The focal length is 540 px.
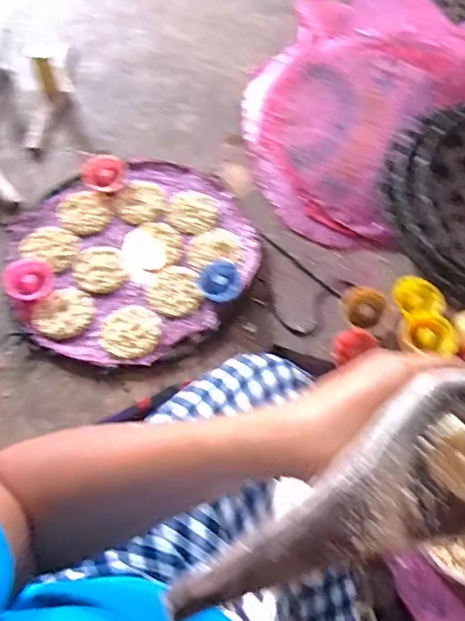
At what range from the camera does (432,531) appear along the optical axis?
0.234 meters

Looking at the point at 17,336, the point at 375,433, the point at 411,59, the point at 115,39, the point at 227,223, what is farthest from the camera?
the point at 115,39

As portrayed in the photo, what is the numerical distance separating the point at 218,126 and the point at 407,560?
2.382 ft

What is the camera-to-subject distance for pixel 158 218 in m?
0.813

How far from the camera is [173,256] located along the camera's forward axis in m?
0.784

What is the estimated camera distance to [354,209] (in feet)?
2.707

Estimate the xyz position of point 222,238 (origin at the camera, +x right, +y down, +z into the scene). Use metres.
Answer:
(-0.016, -0.106, 0.792)

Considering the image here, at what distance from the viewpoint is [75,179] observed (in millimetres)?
842

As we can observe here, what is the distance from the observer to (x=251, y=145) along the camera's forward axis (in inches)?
35.07

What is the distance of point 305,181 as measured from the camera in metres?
0.850

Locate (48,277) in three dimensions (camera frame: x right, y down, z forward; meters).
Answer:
(-0.260, -0.048, 0.755)

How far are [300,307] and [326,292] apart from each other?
4.4 cm

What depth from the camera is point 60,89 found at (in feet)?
3.149

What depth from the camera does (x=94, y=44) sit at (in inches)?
40.00

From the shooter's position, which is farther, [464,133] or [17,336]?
[464,133]

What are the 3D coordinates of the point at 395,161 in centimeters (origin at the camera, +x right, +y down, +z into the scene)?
(24.6, -22.5, 81.2)

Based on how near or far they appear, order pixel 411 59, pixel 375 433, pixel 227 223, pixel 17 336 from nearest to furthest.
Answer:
pixel 375 433 → pixel 17 336 → pixel 227 223 → pixel 411 59

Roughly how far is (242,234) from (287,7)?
59.4cm

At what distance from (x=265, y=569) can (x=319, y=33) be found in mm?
1023

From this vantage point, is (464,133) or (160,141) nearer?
(464,133)

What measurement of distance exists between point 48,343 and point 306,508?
1.832 ft

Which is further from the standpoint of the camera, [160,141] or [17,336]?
[160,141]

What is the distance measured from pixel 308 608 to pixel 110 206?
58.8 centimetres
